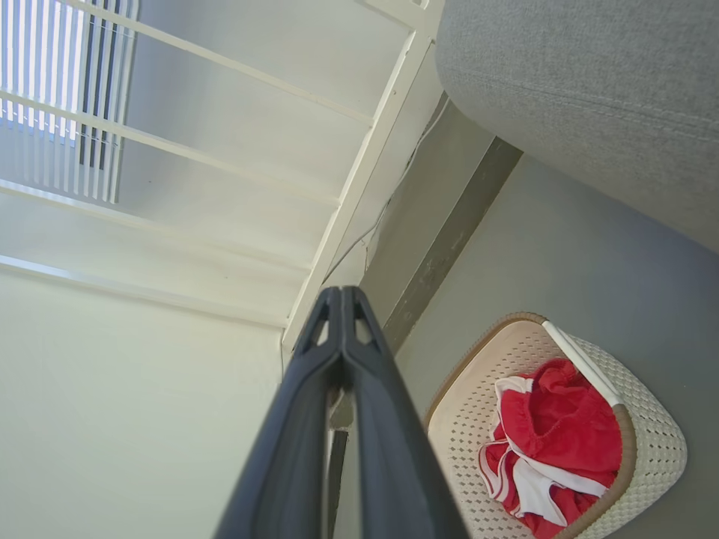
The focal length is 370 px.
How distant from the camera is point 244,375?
99.7 cm

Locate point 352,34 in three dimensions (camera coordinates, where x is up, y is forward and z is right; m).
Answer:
(0.576, 0.887, -0.018)

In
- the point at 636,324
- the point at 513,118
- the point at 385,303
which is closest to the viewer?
the point at 513,118

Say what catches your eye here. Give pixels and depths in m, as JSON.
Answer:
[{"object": "basket", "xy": [655, 426], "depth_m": 0.348}]

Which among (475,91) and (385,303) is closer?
(475,91)

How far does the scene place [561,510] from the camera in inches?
17.23

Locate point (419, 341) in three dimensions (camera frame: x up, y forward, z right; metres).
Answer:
(-0.170, 0.879, 0.138)

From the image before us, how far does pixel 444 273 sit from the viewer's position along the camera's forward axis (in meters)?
0.845

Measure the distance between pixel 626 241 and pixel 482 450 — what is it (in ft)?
1.168

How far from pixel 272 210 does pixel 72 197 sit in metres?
0.525

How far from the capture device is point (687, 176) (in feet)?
0.605

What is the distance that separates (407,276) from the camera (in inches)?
33.77

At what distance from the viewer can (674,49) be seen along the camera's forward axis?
17.2 cm

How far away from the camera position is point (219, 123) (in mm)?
924

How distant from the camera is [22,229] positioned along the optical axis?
839 millimetres

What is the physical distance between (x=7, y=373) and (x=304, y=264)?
0.747 metres

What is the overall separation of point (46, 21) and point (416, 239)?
0.881 meters
